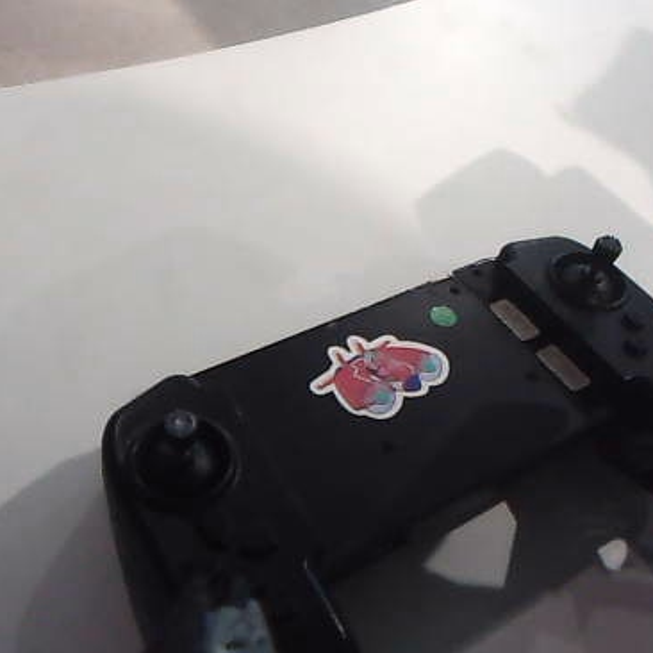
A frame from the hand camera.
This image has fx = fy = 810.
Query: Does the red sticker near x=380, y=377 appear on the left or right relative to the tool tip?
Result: right
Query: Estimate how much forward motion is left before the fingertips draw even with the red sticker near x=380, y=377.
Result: about 6.4 inches
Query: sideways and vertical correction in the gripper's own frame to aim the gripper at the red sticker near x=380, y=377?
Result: right 1.5 inches, down 3.3 inches
